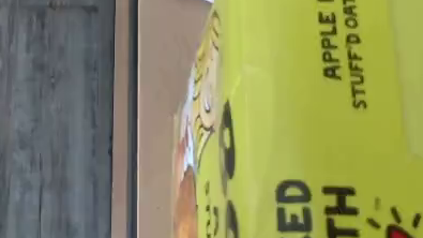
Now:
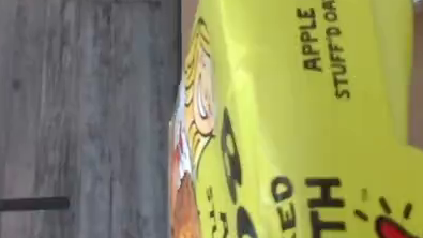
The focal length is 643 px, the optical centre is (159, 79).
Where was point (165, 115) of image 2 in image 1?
[98, 121]
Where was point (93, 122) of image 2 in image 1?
[24, 130]
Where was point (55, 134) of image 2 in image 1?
out of view
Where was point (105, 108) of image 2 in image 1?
[37, 115]
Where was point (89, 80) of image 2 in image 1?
[21, 87]
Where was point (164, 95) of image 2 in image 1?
[98, 102]
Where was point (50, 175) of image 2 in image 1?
out of view
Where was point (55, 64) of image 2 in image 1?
out of view
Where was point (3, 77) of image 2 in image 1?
out of view
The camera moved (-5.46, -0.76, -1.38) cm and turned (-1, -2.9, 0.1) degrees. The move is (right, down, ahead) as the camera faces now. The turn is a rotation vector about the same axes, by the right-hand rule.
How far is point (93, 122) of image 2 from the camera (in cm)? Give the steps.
Match in image 1: (24, 130)
Lens distortion: small
Corrected for the turn = (24, 130) rotated by (1, 2.9, -0.1) degrees = (58, 119)
Parallax in x = 58 - 93 = -35 px
Pixels from centre = 58 - 159 = -101 px
Depth = (focal length * move right - pixels from centre * move ahead) / parallax = (643 * (-5.46) - (-101) * (-1.38)) / (-35) = (-3510.78 - 139.38) / (-35) = -3650.16 / (-35) = 104.3 cm
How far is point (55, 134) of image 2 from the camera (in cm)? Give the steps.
Match in image 1: out of view, so can't triangulate
Estimated depth: about 104.6 cm
